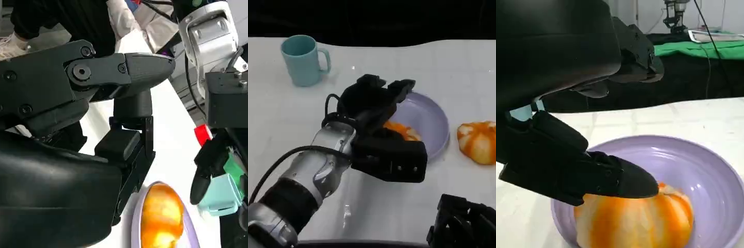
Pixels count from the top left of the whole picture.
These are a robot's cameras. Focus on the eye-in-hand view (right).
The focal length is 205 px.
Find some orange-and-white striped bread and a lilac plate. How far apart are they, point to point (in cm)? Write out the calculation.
Orange-and-white striped bread: pixel (637, 222), depth ≈ 14.4 cm
Lilac plate: pixel (705, 171), depth ≈ 24.6 cm
Difference in the image plane ≈ 8.9 cm
Depth difference = 24.6 − 14.4 = 10.2 cm
Distance = √(difference in the image plane² + depth difference²) = √(8.9² + 10.2²) = 13.5 cm
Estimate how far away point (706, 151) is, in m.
0.257
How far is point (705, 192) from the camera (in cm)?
22.4
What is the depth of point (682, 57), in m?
0.702
